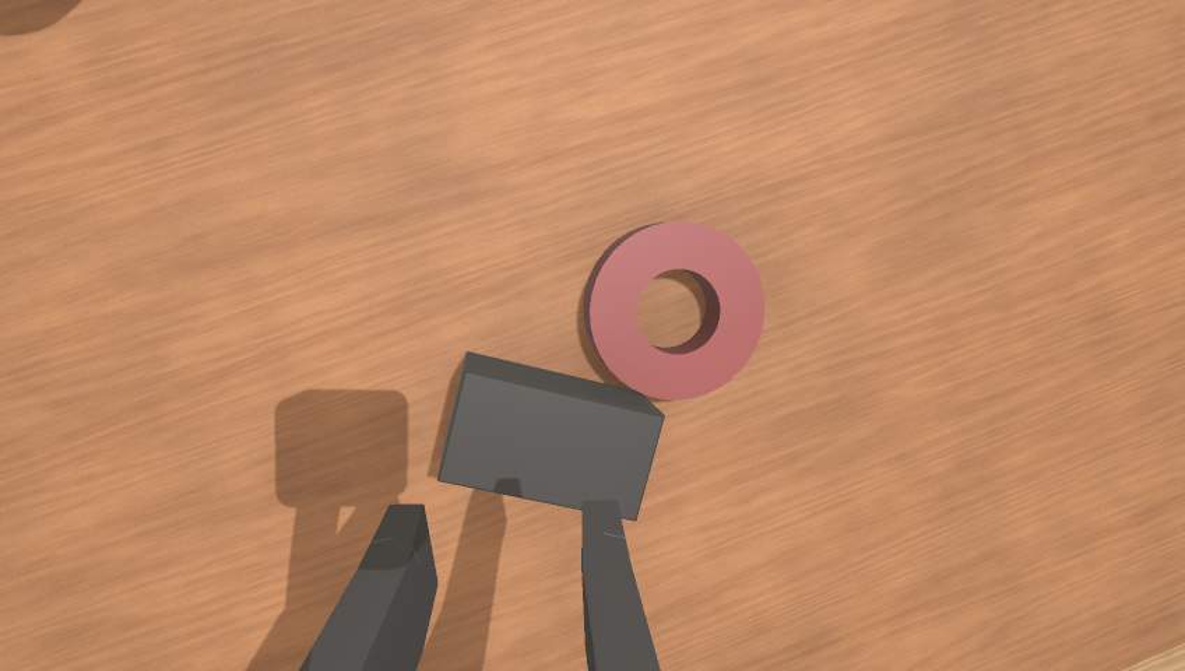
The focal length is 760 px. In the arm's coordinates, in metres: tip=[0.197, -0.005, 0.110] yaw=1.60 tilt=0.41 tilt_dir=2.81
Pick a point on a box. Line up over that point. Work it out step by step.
Box: at (549, 436)
Where the gripper would land: (498, 428)
Gap right in the picture ≈ 0.018 m
Gap up in the picture ≈ -0.004 m
Picture right, in the arm's axes = (cos(yaw), sin(yaw)) = (cos(1.60), sin(1.60)) = (-0.029, 1.000)
Picture up, in the arm's axes = (-sin(yaw), cos(yaw)) = (-1.000, -0.029)
Move = gap right * picture right + gap up * picture up = 0.018 * (-0.029, 1.000) + (-0.004) * (-1.000, -0.029) = (0.003, 0.018) m
Goal = tip + move = (0.197, -0.005) + (0.003, 0.018) = (0.200, 0.013) m
Length of the move = sqrt(0.003^2 + 0.018^2) = 0.018 m
Lined up before moving (within 0.02 m)? 0.018 < 0.02, so yes
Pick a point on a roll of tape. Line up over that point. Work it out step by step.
Roll of tape: at (718, 326)
Where the gripper would land: (498, 428)
Gap right in the picture ≈ 0.085 m
Gap up in the picture ≈ 0.028 m
Picture right, in the arm's axes = (cos(yaw), sin(yaw)) = (cos(1.60), sin(1.60)) = (-0.029, 1.000)
Picture up, in the arm's axes = (-sin(yaw), cos(yaw)) = (-1.000, -0.029)
Move = gap right * picture right + gap up * picture up = 0.085 * (-0.029, 1.000) + 0.028 * (-1.000, -0.029) = (-0.030, 0.084) m
Goal = tip + move = (0.197, -0.005) + (-0.030, 0.084) = (0.167, 0.079) m
Length of the move = sqrt((-0.030)^2 + 0.084^2) = 0.089 m
Lined up before moving (within 0.02 m)? 0.089 >= 0.02, so no
